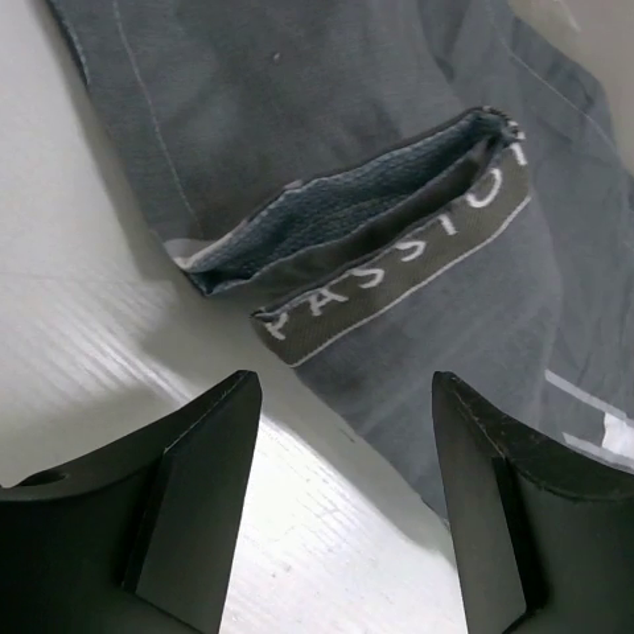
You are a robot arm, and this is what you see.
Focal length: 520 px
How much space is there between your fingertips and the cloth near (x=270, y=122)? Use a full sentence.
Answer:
The Euclidean distance from the gripper fingertips to the cloth is 11.6 cm.
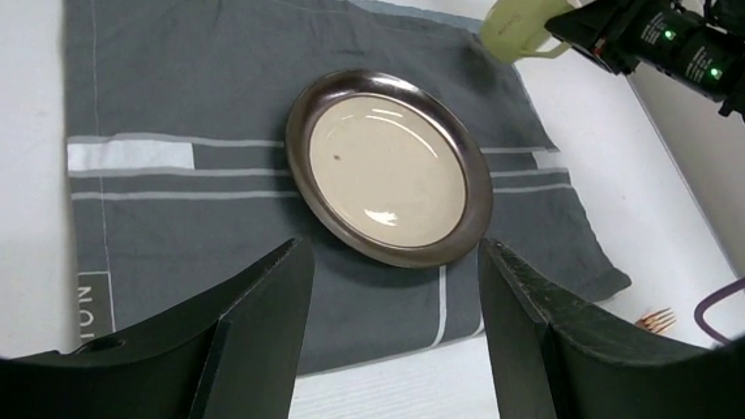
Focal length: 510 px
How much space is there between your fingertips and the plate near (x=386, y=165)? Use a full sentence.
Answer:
The Euclidean distance from the gripper fingertips to the plate is 36.8 cm.
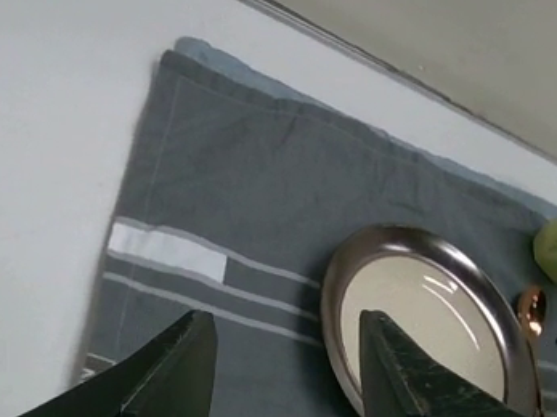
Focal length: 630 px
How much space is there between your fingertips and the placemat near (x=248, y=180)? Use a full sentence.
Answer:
The Euclidean distance from the gripper fingertips to the placemat is 39.5 cm.
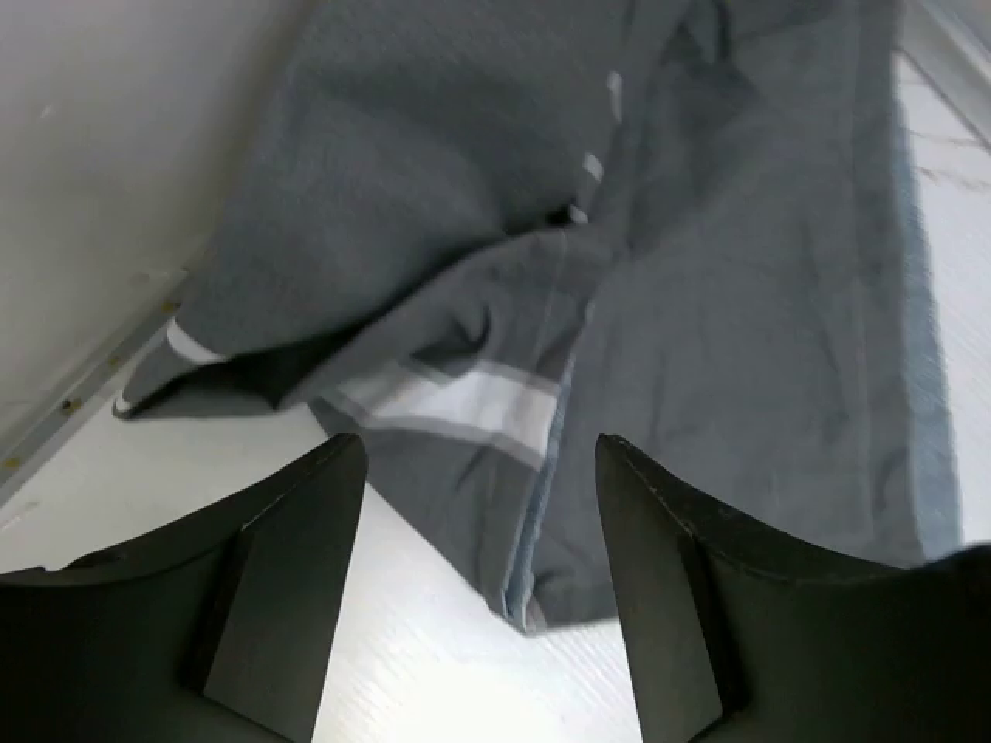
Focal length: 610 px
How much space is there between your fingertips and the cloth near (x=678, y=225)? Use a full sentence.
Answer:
The Euclidean distance from the gripper fingertips to the cloth near (x=678, y=225) is 19.0 cm.
